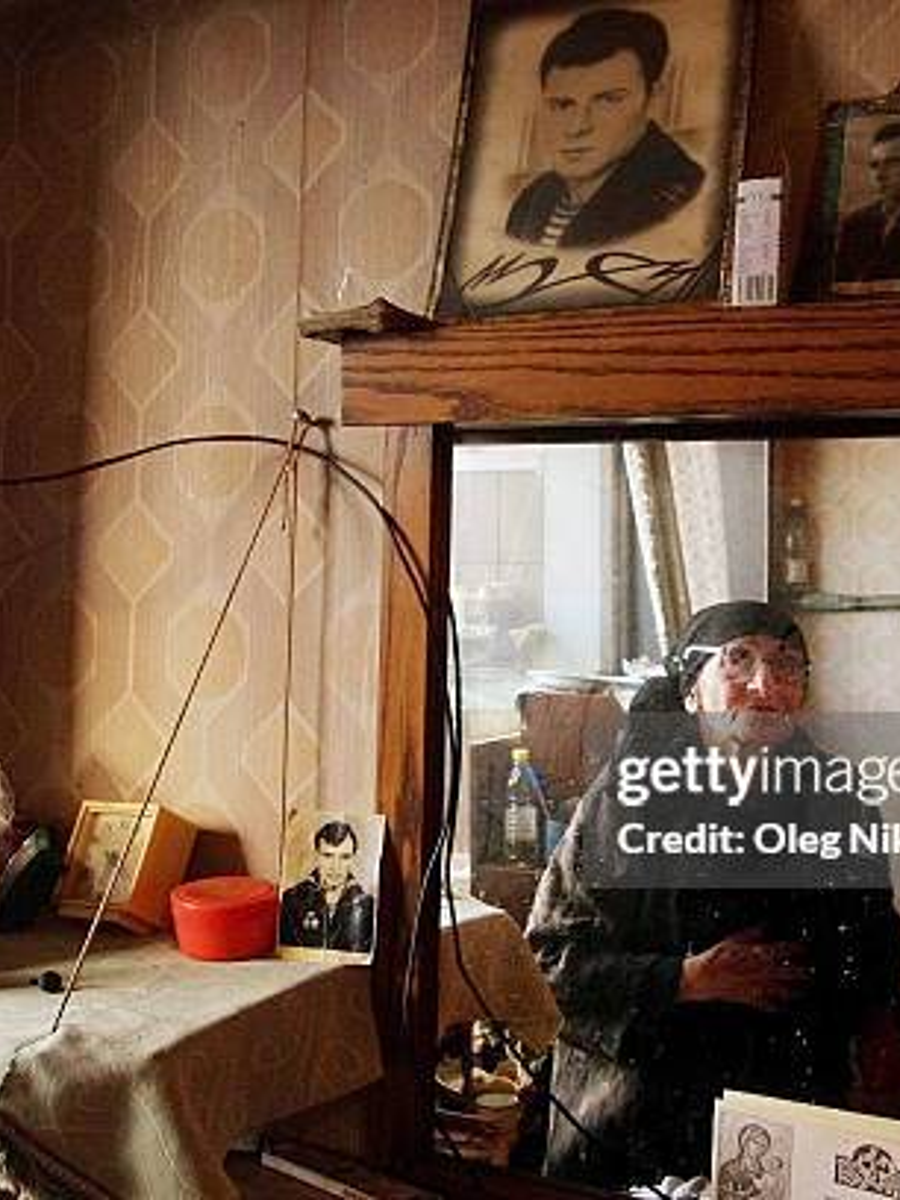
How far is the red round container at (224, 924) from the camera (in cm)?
147.6
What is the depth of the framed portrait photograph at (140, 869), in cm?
162.7
